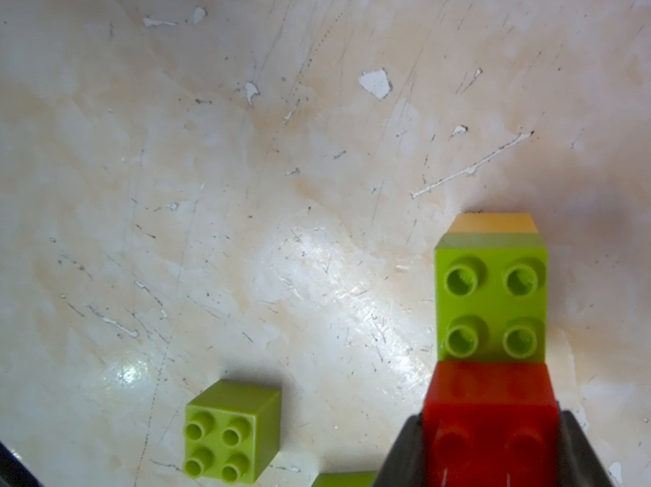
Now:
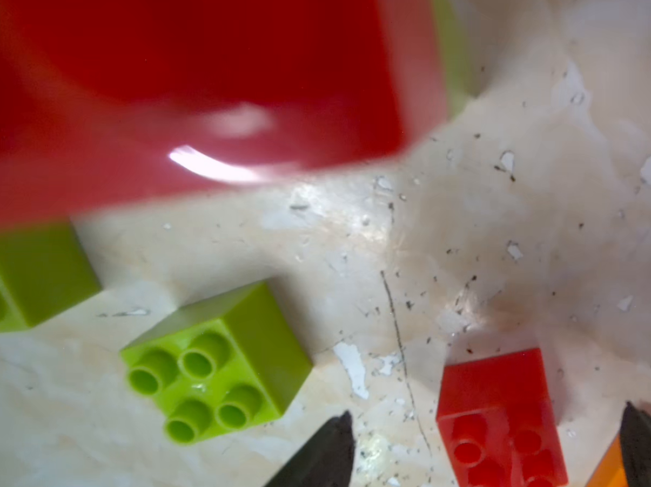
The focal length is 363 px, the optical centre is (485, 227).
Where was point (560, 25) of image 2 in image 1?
[581, 390]
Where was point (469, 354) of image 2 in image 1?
out of view
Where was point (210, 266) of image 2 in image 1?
[352, 455]
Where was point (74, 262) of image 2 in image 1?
[276, 436]
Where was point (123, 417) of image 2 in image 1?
out of view
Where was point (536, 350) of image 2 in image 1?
out of view
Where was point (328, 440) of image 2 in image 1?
on the gripper
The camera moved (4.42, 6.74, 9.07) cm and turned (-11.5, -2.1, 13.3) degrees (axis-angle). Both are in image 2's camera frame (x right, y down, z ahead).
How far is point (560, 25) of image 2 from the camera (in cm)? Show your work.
Match in image 1: (581, 390)
Lens distortion: small, but non-square pixels can throw off triangulation
Estimated depth ≈ 8.5 cm
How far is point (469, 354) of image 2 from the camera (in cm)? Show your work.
Match in image 1: out of view, so can't triangulate
Estimated depth ≈ 11.5 cm
